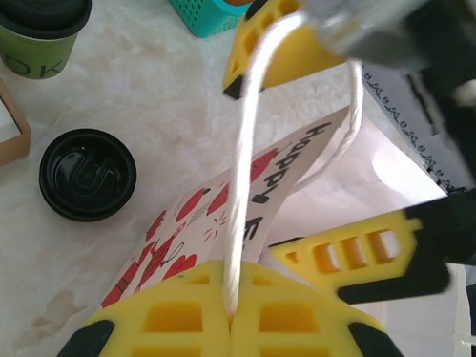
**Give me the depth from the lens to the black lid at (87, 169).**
37.4 centimetres

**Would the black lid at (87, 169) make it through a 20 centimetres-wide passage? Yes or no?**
yes

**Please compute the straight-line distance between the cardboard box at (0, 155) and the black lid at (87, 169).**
7.7 centimetres

